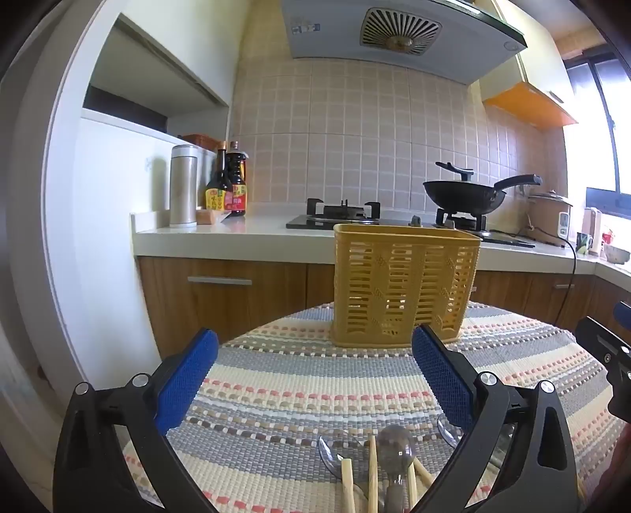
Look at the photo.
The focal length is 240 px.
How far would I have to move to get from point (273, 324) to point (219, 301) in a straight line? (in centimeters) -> 18 cm
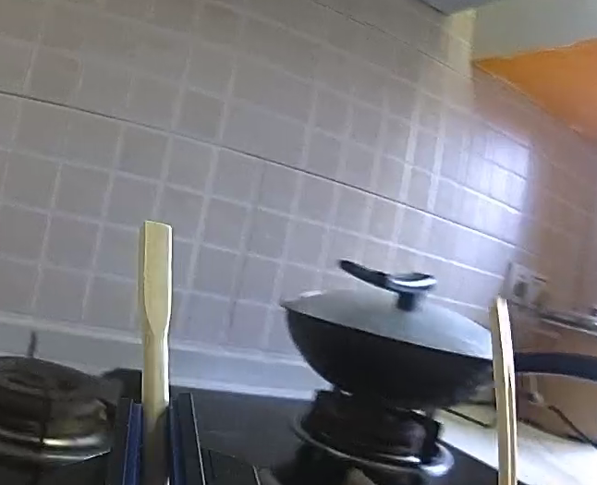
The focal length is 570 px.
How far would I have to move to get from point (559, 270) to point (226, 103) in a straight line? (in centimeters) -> 95 cm
